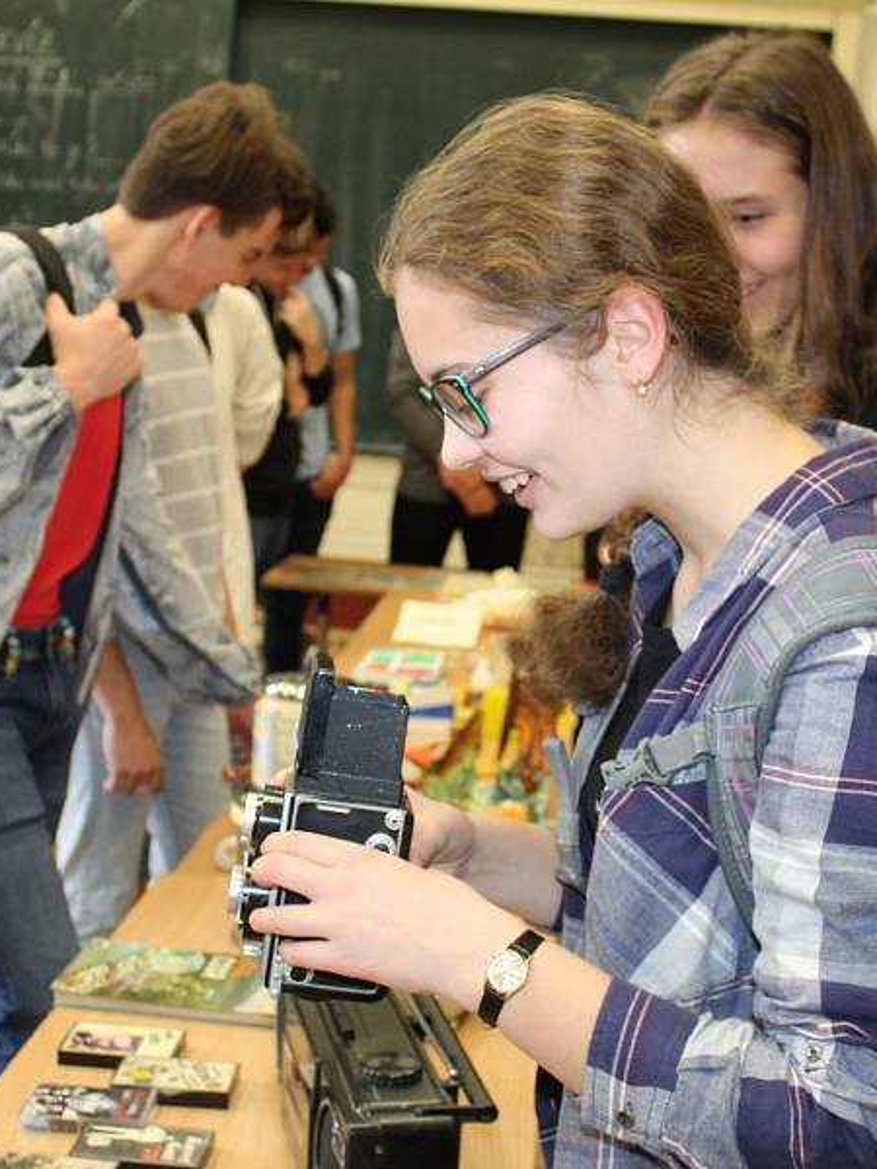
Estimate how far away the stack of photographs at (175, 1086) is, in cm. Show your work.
Edge pixels: (113, 1077), (236, 1086)
Actual size: about 11.0 cm
Apparent size = sqrt((236 - 113)^2 + (1086 - 1077)^2) = 123 px
Focal length: about 1630 px
Distance from the camera = focal length * actual size / apparent size = 1630 * 11.0 / 123 = 145.8 cm
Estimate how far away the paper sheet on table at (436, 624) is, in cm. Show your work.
Edge pixels: (395, 623), (482, 627)
Actual size: about 18.3 cm
Apparent size = sqrt((482 - 395)^2 + (627 - 623)^2) = 87 px
Distance from the camera = focal length * actual size / apparent size = 1630 * 18.3 / 87 = 342.9 cm
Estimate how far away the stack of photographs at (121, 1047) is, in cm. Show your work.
Edge pixels: (60, 1042), (182, 1048)
Actual size: about 11.5 cm
Apparent size = sqrt((182 - 60)^2 + (1048 - 1042)^2) = 122 px
Distance from the camera = focal length * actual size / apparent size = 1630 * 11.5 / 122 = 153.6 cm
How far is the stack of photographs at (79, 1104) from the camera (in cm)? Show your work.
Edge pixels: (23, 1106), (152, 1112)
Actual size: about 11.0 cm
Apparent size = sqrt((152 - 23)^2 + (1112 - 1106)^2) = 129 px
Distance from the camera = focal length * actual size / apparent size = 1630 * 11.0 / 129 = 139.0 cm
